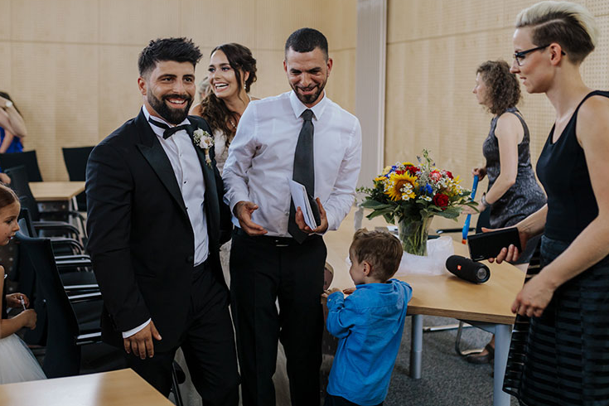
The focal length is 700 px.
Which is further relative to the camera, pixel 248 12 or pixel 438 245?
pixel 248 12

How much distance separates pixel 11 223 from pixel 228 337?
113 centimetres

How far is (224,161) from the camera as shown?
359 centimetres

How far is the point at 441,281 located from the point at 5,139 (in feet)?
20.4

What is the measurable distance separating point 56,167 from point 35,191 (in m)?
2.66

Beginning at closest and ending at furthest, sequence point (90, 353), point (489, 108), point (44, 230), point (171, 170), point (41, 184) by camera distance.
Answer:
point (171, 170), point (90, 353), point (489, 108), point (44, 230), point (41, 184)

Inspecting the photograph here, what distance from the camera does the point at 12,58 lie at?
8385mm

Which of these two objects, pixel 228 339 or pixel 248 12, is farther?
pixel 248 12

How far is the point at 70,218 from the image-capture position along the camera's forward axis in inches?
262

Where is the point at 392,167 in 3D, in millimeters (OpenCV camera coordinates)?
(414, -166, 3304)

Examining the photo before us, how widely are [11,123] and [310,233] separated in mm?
6015

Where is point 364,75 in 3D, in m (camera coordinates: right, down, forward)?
(0.72, -1.54, 8.46)

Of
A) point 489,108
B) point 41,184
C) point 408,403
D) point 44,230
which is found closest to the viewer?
point 408,403

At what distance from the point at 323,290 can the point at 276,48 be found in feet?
22.6

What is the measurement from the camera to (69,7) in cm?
851

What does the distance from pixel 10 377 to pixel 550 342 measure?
6.26ft

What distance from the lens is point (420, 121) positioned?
762 centimetres

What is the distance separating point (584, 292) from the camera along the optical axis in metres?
2.02

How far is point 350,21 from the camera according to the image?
29.4ft

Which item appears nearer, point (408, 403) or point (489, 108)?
point (408, 403)

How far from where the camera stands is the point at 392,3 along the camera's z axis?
8.00 m

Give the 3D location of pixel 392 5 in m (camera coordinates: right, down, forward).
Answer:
(1.00, -2.26, 8.00)

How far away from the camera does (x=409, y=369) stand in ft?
13.6
